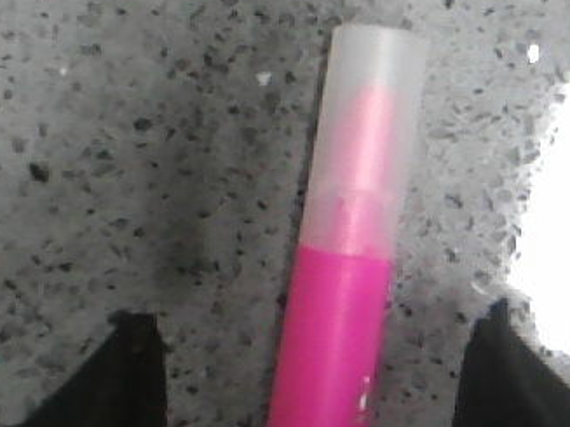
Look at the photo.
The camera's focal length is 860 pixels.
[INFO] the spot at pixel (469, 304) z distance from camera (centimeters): 14.3
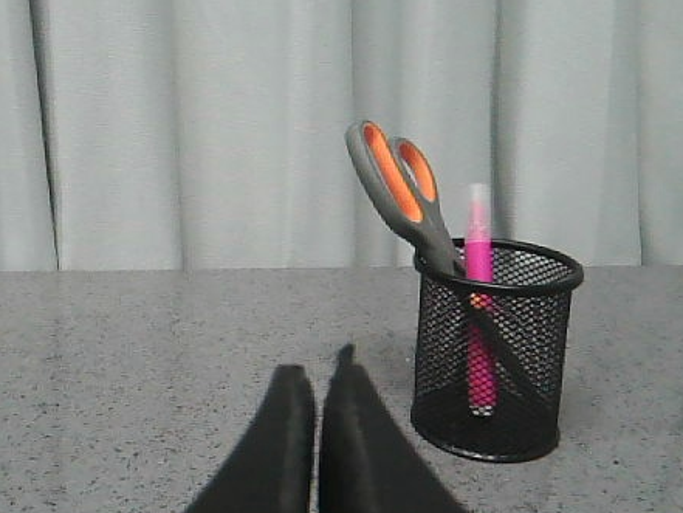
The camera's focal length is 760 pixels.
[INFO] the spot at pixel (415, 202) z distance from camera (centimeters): 42.5
